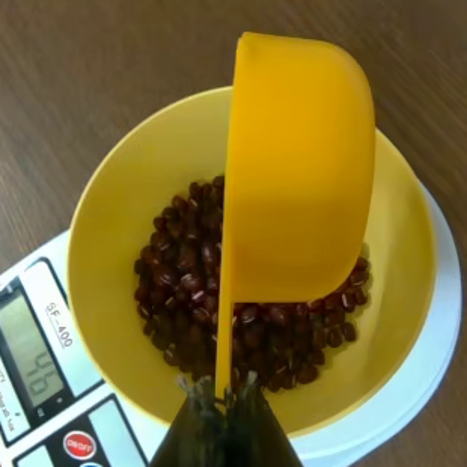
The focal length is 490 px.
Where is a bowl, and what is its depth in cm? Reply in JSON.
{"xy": [167, 155], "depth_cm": 19.1}
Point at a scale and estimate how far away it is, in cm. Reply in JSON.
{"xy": [74, 437], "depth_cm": 20.8}
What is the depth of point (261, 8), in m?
0.293
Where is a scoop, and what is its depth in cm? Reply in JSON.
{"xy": [302, 106], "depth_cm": 11.2}
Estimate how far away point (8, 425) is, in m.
0.216
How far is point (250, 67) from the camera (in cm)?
11.4
